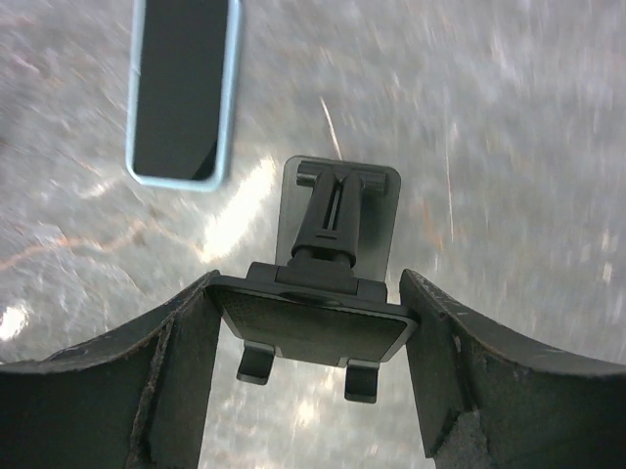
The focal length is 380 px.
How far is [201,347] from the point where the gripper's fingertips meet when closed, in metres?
0.049

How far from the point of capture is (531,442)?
64 mm

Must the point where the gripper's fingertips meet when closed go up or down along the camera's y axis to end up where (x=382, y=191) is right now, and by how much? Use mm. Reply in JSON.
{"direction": "up", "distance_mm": 44}

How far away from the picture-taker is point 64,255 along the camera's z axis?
317 mm

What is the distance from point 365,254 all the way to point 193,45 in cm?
20.0

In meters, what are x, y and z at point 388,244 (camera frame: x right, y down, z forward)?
(0.044, 0.006, 0.239)

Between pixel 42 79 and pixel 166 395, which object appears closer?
pixel 166 395

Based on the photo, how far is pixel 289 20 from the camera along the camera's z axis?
0.944 ft

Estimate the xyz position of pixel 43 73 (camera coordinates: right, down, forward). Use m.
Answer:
(-0.219, -0.129, 0.303)

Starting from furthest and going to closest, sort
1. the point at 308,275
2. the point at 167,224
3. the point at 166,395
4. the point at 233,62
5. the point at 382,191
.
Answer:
the point at 167,224
the point at 233,62
the point at 382,191
the point at 308,275
the point at 166,395

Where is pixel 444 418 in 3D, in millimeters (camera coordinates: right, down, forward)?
(34, 49, 101)

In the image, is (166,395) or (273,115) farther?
(273,115)

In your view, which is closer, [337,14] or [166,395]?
[166,395]

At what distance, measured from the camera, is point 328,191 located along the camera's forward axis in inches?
7.21

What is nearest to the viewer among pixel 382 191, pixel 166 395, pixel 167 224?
pixel 166 395

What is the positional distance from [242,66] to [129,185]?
130 mm

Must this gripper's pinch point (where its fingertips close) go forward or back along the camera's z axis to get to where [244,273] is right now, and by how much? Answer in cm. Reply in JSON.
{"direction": "forward", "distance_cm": 16.0}

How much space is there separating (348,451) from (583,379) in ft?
1.036

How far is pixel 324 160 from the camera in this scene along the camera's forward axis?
24.5 centimetres

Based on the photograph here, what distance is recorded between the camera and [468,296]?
0.987 feet

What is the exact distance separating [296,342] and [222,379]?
0.196 m

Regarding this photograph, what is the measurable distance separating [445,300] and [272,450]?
10.87 inches

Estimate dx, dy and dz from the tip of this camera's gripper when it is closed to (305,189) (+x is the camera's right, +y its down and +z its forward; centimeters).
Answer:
(-0.6, -4.7, 8.9)

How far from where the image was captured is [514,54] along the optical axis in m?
0.281

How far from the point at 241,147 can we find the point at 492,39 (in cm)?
20.5

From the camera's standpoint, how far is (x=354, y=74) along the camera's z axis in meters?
0.289

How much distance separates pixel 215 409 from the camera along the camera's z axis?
0.322 m
